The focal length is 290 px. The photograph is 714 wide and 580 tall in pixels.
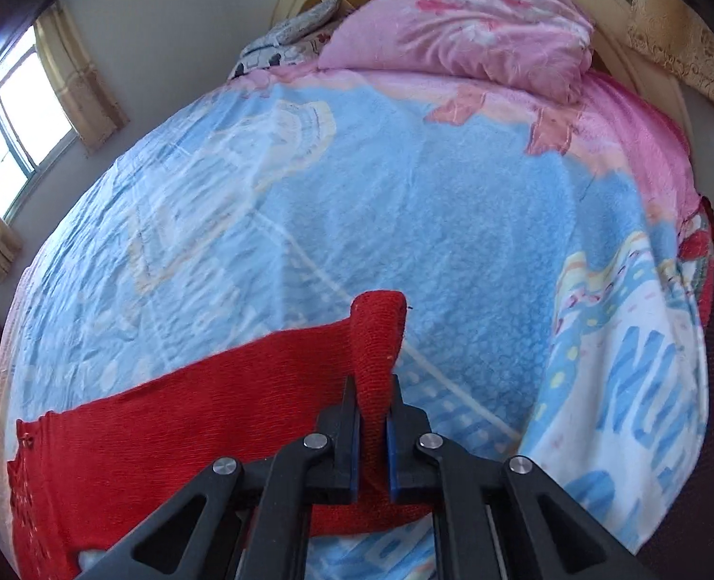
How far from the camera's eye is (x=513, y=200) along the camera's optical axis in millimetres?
183

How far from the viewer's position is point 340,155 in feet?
0.84

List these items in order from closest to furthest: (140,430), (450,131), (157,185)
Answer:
(140,430), (450,131), (157,185)

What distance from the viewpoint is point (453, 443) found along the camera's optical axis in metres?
0.07

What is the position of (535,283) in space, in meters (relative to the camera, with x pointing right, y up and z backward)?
(0.102, 0.005, -0.147)

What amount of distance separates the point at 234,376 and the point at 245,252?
0.10 meters

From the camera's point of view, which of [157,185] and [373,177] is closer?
[373,177]

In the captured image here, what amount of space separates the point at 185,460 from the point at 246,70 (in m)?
1.30

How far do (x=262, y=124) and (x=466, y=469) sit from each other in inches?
17.80

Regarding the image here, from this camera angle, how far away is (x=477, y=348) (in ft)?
0.44

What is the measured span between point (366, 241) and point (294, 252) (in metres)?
0.05

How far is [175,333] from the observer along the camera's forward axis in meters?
0.18

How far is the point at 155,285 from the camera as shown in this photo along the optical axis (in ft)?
0.72

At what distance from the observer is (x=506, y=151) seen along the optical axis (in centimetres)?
21.3

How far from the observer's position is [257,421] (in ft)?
0.44

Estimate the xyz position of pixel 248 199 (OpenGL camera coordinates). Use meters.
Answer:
(-0.100, 0.084, -0.249)

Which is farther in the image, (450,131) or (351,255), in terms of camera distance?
(450,131)

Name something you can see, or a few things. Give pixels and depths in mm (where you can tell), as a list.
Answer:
- blue patterned blanket (413, 179): 214 mm
- pink pillow (466, 30)
